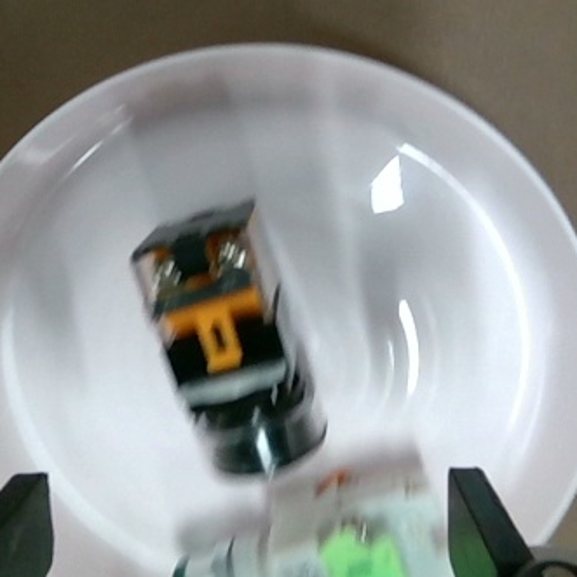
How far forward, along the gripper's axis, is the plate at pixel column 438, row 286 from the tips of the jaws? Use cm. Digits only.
3.0
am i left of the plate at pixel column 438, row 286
Yes
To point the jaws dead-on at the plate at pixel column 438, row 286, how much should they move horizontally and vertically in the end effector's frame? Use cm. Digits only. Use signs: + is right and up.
(5.2, 4.2)
